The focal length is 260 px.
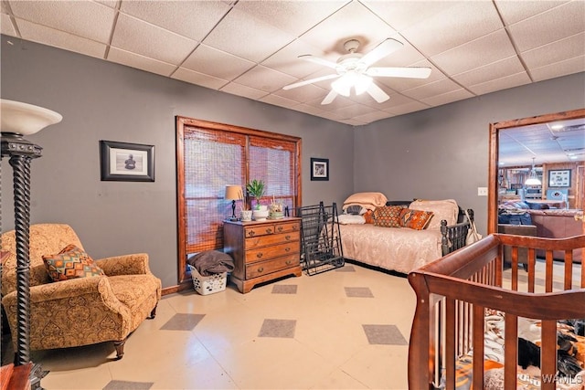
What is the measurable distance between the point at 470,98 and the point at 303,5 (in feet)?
10.5

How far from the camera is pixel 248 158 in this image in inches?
147

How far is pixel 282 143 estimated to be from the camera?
4.19m

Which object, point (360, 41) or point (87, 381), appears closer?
point (87, 381)

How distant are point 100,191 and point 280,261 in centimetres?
214

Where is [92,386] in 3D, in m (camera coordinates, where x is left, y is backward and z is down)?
(1.23, -1.60, 1.18)

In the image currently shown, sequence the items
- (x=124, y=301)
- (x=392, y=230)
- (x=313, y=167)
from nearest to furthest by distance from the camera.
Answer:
(x=124, y=301), (x=392, y=230), (x=313, y=167)

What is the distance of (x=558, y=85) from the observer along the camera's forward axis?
3.10 metres

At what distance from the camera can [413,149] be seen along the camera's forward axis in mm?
4516

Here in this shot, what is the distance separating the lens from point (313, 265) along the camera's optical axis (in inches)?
152

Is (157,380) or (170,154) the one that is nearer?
(157,380)

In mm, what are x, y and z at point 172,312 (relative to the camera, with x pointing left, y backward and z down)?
(1183, -2568, 1161)

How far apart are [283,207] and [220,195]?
3.53ft

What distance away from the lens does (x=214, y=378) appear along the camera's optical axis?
1.66 meters

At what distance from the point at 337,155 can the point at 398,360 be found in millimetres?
3747

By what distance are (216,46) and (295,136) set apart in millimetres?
2119

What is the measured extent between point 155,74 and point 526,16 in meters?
3.43

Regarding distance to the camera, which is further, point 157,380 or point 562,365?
point 157,380

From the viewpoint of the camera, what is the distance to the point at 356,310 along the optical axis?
2570mm

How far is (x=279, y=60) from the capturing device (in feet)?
8.58

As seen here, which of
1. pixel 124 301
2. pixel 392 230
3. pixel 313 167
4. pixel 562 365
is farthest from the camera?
pixel 313 167

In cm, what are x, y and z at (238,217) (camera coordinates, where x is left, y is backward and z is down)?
(74, -356, 31)

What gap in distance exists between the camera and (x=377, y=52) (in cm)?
195
